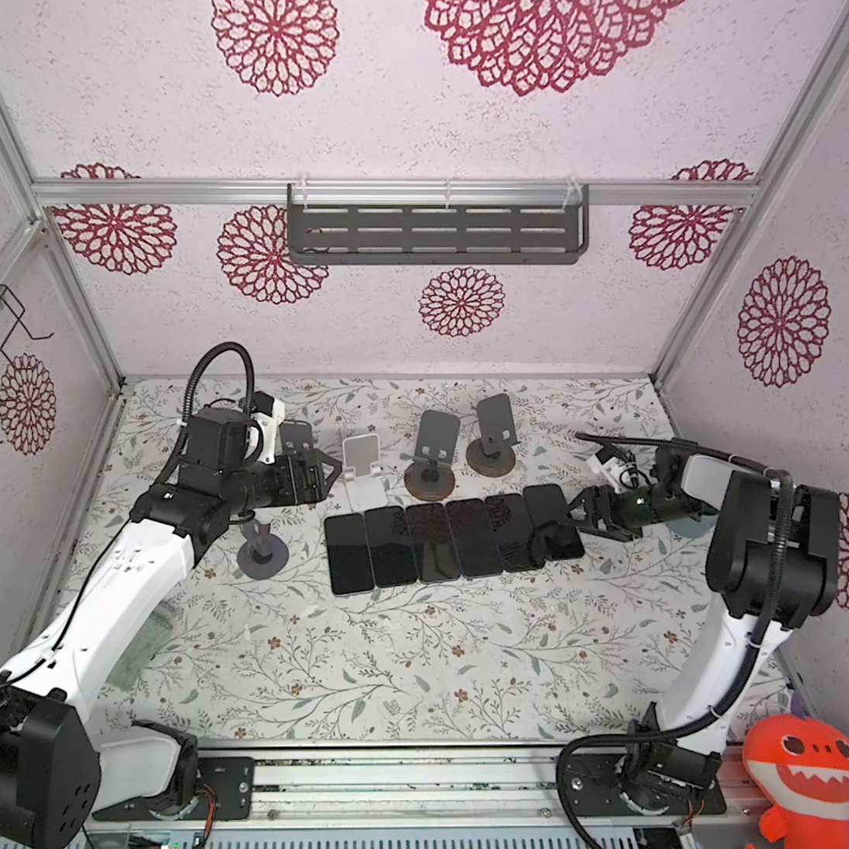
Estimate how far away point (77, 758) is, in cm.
42.3
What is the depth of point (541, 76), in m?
0.835
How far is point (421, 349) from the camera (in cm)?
124.1
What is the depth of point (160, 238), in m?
1.027
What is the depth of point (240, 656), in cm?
86.7
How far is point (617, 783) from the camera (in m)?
0.741
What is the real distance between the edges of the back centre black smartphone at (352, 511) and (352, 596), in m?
0.154
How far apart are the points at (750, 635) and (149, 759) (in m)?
0.624
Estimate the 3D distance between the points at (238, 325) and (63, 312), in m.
0.326
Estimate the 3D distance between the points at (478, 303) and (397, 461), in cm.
35.6
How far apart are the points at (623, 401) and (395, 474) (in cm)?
51.4
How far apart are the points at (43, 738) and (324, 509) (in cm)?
66.6
